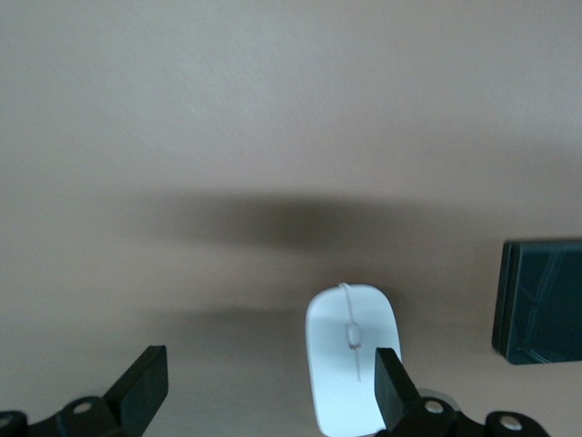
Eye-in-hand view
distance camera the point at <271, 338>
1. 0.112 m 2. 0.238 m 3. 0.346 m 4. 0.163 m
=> 2
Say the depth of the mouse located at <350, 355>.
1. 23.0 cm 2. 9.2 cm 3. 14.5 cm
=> 1
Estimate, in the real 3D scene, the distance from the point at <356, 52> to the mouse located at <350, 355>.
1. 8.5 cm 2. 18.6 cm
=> 2
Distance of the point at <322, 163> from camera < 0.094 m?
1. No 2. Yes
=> 1
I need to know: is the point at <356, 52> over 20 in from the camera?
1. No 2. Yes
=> 1
